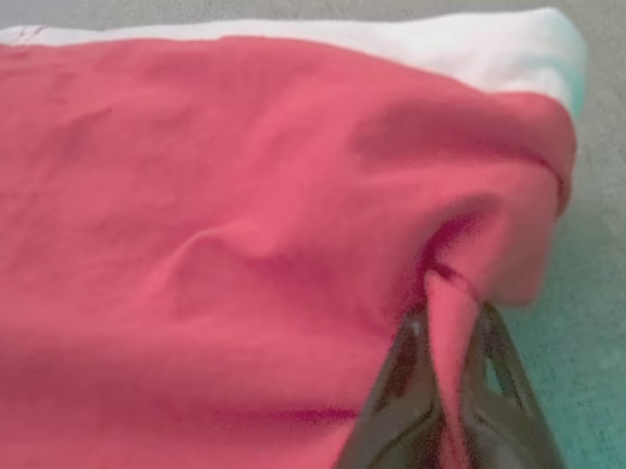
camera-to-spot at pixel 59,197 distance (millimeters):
127
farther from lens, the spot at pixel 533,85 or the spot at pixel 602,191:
spot at pixel 602,191
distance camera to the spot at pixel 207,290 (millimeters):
108
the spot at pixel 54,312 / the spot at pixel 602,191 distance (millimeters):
126
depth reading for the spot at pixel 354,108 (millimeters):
103
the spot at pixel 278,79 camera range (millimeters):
120
